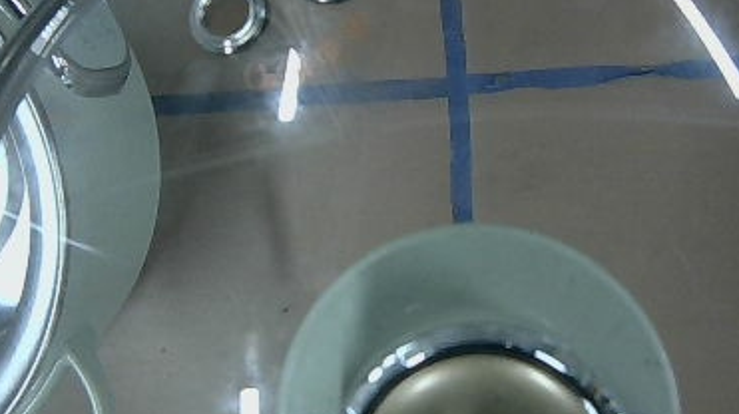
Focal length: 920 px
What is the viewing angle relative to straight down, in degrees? roughly 15°
